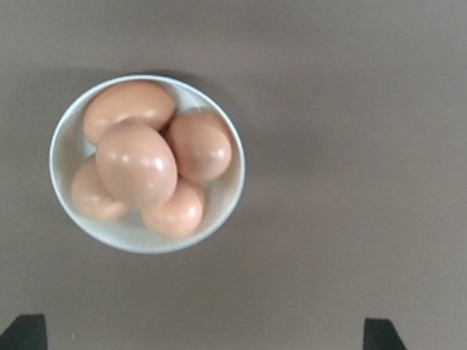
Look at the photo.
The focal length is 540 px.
If the egg located at 134,157 is the target, is a leftward correction in the camera view the wrong move? no
Would the egg located at 134,157 be on the left or right hand side of a person looking over the camera's shoulder? left
Would a gripper entering from the left border of the photo reach the bowl located at 127,234 sooner than one entering from the right border? yes
